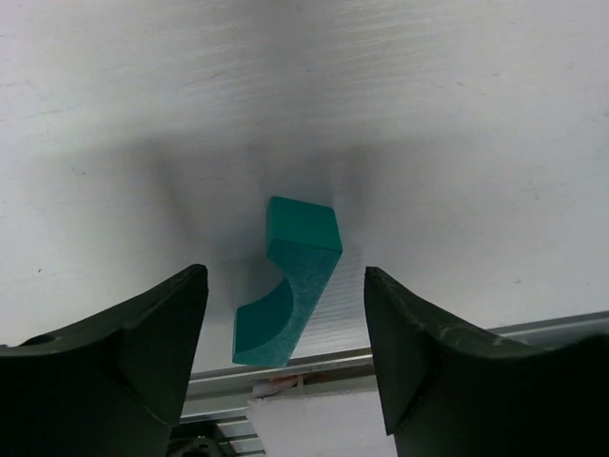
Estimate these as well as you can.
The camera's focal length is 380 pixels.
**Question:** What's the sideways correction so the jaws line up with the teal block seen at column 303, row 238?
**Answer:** 0.7 cm to the right.

